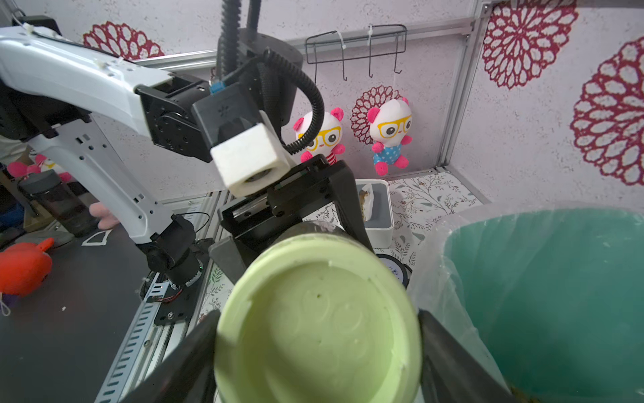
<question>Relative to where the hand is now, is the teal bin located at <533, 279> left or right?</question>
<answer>right</answer>
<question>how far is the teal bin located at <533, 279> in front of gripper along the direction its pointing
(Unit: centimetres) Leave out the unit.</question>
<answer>12.0</answer>
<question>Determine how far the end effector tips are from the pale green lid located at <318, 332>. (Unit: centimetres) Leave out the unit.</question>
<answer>1.3</answer>
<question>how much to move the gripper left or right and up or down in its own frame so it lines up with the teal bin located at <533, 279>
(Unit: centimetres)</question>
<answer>right: 23.0 / down: 9.5</answer>
